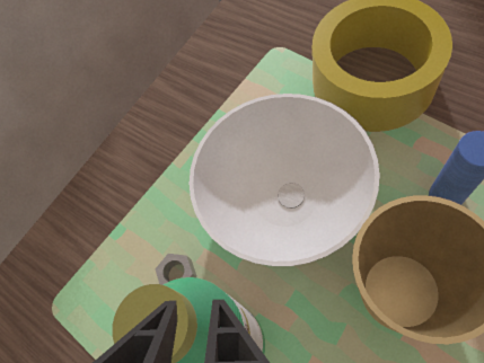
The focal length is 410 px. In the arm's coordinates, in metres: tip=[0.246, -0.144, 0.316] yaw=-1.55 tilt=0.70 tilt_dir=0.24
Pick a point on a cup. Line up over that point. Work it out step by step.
Cup: pixel (431, 269)
Going straight down, the gripper lands at: (279, 349)
Error right in the picture ≈ 0.108 m
Error up in the picture ≈ 0.046 m
Picture right, in the arm's axes = (cos(yaw), sin(yaw)) = (cos(-1.55), sin(-1.55)) = (0.021, -1.000)
Picture up, in the arm's axes = (-sin(yaw), cos(yaw)) = (1.000, 0.021)
Move = error right * picture right + error up * picture up = 0.108 * (0.021, -1.000) + 0.046 * (1.000, 0.021) = (0.048, -0.107) m
Target = tip + move = (0.246, -0.144) + (0.048, -0.107) = (0.294, -0.251) m
Length of the move = sqrt(0.048^2 + (-0.107)^2) = 0.117 m
Lined up before the move (within 0.02 m)? 0.117 >= 0.02, so no
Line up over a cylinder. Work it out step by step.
Cylinder: pixel (467, 166)
Going straight down, the gripper lands at: (279, 349)
Error right in the picture ≈ 0.124 m
Error up in the picture ≈ 0.092 m
Picture right, in the arm's axes = (cos(yaw), sin(yaw)) = (cos(-1.55), sin(-1.55)) = (0.021, -1.000)
Picture up, in the arm's axes = (-sin(yaw), cos(yaw)) = (1.000, 0.021)
Move = error right * picture right + error up * picture up = 0.124 * (0.021, -1.000) + 0.092 * (1.000, 0.021) = (0.095, -0.122) m
Target = tip + move = (0.246, -0.144) + (0.095, -0.122) = (0.341, -0.266) m
Length of the move = sqrt(0.095^2 + (-0.122)^2) = 0.155 m
Lined up before the move (within 0.02 m)? 0.155 >= 0.02, so no
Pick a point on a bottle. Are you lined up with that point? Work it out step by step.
Bottle: pixel (187, 325)
Going straight down, the gripper lands at: (279, 349)
Error right in the picture ≈ -0.021 m
Error up in the picture ≈ 0.003 m
Picture right, in the arm's axes = (cos(yaw), sin(yaw)) = (cos(-1.55), sin(-1.55)) = (0.021, -1.000)
Picture up, in the arm's axes = (-sin(yaw), cos(yaw)) = (1.000, 0.021)
Move = error right * picture right + error up * picture up = -0.021 * (0.021, -1.000) + 0.003 * (1.000, 0.021) = (0.003, 0.021) m
Target = tip + move = (0.246, -0.144) + (0.003, 0.021) = (0.249, -0.123) m
Length of the move = sqrt(0.003^2 + 0.021^2) = 0.021 m
Lined up (within 0.02 m)? 0.021 >= 0.02, so no
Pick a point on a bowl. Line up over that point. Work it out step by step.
Bowl: pixel (274, 159)
Going straight down, the gripper lands at: (279, 349)
Error right in the picture ≈ 0.007 m
Error up in the picture ≈ 0.145 m
Picture right, in the arm's axes = (cos(yaw), sin(yaw)) = (cos(-1.55), sin(-1.55)) = (0.021, -1.000)
Picture up, in the arm's axes = (-sin(yaw), cos(yaw)) = (1.000, 0.021)
Move = error right * picture right + error up * picture up = 0.007 * (0.021, -1.000) + 0.145 * (1.000, 0.021) = (0.145, -0.004) m
Target = tip + move = (0.246, -0.144) + (0.145, -0.004) = (0.391, -0.148) m
Length of the move = sqrt(0.145^2 + (-0.004)^2) = 0.145 m
Lined up before the move (within 0.02 m)? 0.145 >= 0.02, so no
